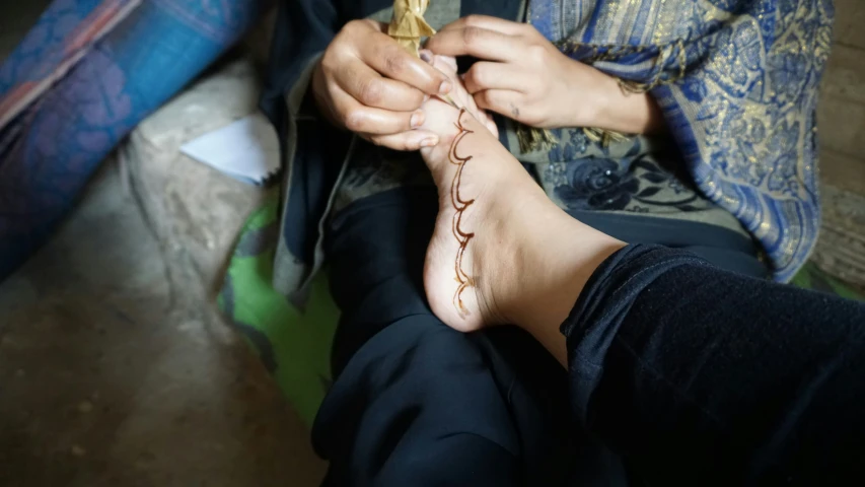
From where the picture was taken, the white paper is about 1.048 m away.
